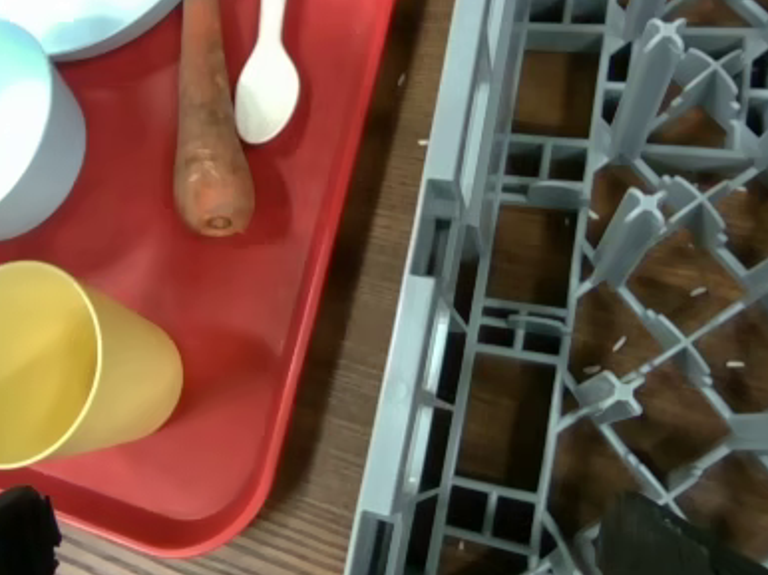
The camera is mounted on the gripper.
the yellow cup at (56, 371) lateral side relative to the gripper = left
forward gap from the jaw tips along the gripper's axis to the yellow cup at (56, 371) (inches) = 7.0
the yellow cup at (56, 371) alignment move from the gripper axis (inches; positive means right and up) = [-4.8, -3.4]
